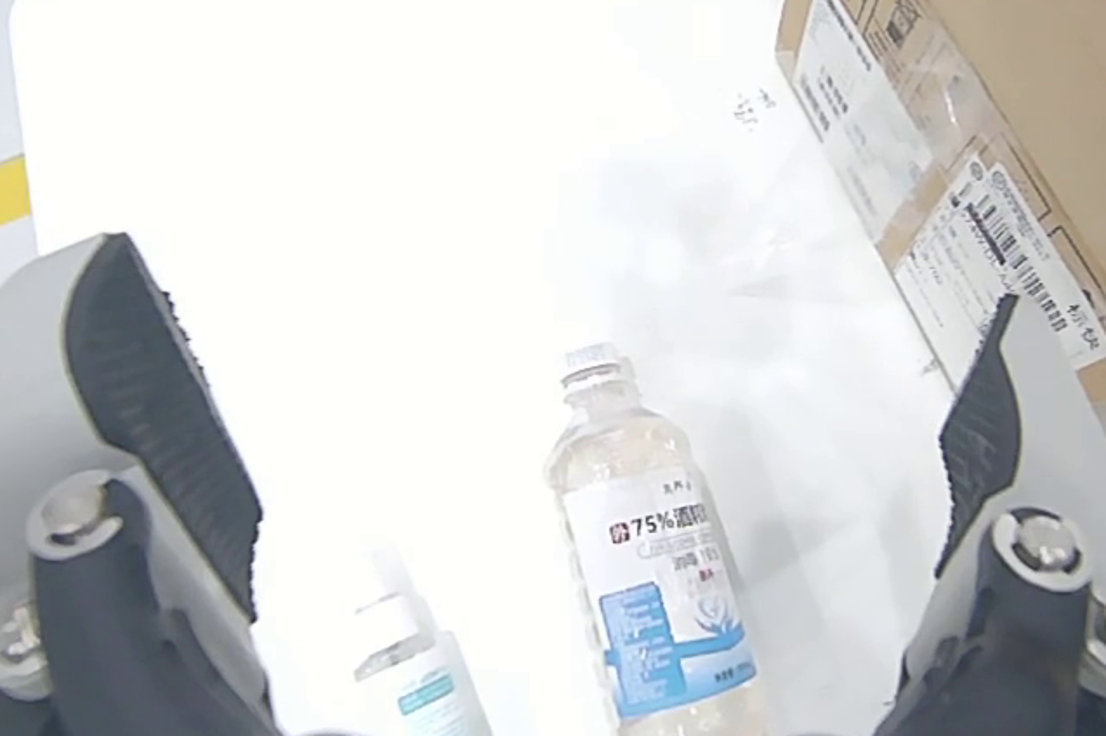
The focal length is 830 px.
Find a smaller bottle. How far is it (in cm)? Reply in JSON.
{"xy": [421, 703], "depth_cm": 35.1}
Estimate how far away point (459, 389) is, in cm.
42.8
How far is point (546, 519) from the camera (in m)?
0.405
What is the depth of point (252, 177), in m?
0.475
